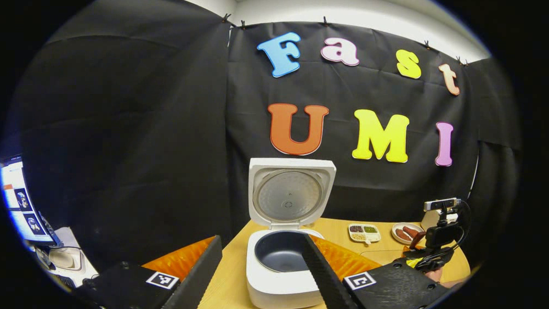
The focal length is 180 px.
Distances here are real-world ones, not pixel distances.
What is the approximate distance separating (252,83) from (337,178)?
73.0 cm

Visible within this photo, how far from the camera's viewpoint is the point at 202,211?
79.5 centimetres

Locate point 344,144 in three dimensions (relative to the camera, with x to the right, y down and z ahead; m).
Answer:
(0.344, -0.060, 0.812)

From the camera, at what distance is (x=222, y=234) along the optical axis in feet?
2.964

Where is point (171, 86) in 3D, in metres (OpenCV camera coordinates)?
(-0.437, -0.340, 0.604)

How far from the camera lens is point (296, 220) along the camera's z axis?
0.491m

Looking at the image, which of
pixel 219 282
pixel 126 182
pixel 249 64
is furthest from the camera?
pixel 249 64

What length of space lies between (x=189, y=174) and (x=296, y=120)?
60.0 cm

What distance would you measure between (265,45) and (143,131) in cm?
84.2

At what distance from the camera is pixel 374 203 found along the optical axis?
78.6 centimetres

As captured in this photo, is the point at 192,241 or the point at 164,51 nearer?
the point at 164,51

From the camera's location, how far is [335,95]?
31.75 inches

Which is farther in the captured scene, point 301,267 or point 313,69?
point 313,69

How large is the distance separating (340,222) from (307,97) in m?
0.718

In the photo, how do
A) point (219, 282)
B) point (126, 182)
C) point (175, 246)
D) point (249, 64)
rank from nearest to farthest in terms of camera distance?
1. point (219, 282)
2. point (126, 182)
3. point (175, 246)
4. point (249, 64)

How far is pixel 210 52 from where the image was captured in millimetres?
739

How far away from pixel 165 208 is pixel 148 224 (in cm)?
12.2

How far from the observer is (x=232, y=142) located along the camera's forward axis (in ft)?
3.056

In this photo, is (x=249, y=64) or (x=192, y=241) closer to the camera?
(x=192, y=241)

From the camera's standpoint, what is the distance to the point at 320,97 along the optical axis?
2.717 ft

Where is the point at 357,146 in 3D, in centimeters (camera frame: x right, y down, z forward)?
(41.4, -4.9, 79.6)

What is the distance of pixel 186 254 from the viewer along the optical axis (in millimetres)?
93

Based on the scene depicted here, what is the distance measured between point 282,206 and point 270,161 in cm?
16.5
